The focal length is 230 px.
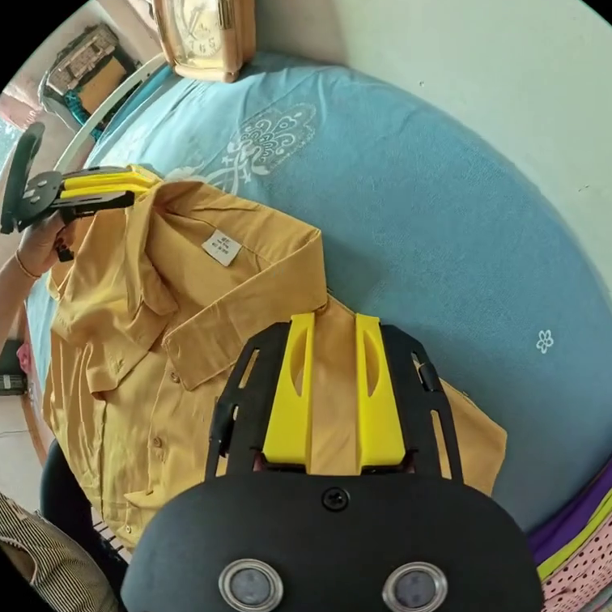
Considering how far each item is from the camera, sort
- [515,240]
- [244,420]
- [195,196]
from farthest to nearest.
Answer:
[195,196] → [515,240] → [244,420]

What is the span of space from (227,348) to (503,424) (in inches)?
9.39

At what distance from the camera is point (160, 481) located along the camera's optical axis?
0.18 metres

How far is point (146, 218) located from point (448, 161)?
288 millimetres

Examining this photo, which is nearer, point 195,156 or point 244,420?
point 244,420

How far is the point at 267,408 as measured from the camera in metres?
0.07

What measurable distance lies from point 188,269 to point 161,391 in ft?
0.41

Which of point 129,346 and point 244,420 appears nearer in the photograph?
point 244,420

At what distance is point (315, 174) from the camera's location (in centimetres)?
19.2

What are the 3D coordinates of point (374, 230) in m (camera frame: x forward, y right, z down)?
(0.172, 0.054, -0.062)

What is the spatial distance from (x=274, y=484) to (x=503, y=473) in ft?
0.73

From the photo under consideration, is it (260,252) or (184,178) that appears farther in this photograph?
(184,178)

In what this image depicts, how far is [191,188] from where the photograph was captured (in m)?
0.21

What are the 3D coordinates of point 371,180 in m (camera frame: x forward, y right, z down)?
(0.179, 0.055, -0.112)

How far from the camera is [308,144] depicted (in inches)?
7.88

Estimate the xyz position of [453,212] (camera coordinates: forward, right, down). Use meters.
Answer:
(0.157, 0.122, -0.082)

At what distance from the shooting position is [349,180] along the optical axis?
0.603ft

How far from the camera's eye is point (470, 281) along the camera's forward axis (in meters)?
0.15

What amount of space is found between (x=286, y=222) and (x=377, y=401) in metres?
0.15

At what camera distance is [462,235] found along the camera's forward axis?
0.15 m

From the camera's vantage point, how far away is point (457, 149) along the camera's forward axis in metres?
0.16

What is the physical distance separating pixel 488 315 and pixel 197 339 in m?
0.23

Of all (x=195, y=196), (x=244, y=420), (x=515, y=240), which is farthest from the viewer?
(x=195, y=196)
